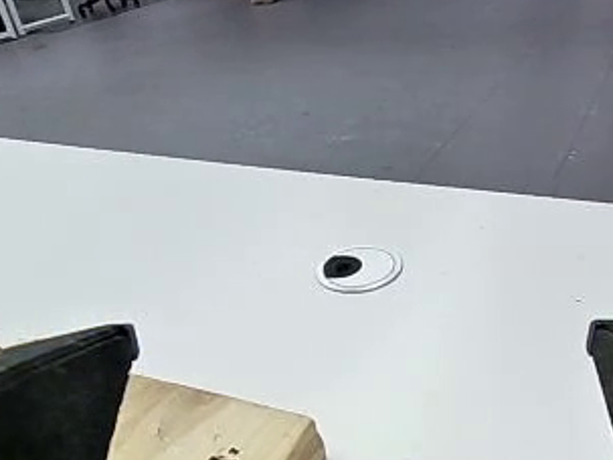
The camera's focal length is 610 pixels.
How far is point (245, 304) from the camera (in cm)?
39.4
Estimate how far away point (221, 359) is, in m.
0.351
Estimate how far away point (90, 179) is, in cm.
60.4
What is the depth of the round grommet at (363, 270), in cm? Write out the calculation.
True size ≈ 5.6 cm
Edge pixels: (318, 270), (401, 270)
Size in the image = 401 - 318 = 83 px
Distance = focal length * true size / size in the image = 610 * 5.6 / 83 = 41.2 cm
